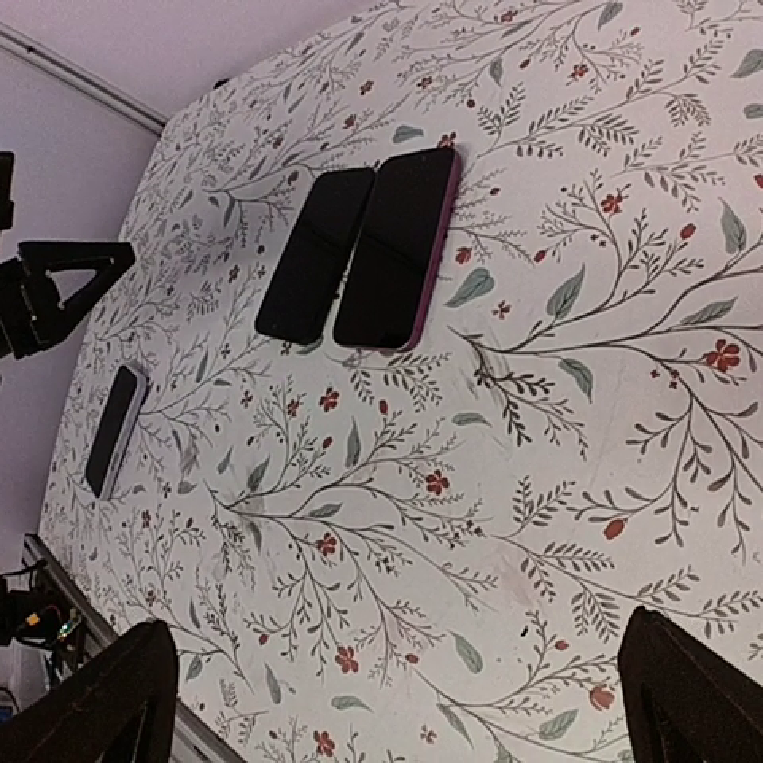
Input: What's the lateral misalignment of the black phone at (294, 310) relative to the jaws? Reply in plain English.
Output: I'd say 2.8 inches left.
Input: Please tell me the depth of the black phone at (294, 310) as seen from the camera. Reply in plain English.
Output: The depth is 15.7 inches.
Input: How far must the jaws travel forward to reach the level of the floral table cover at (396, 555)? Reply in plain English.
Output: 6.4 inches from the fingertips.
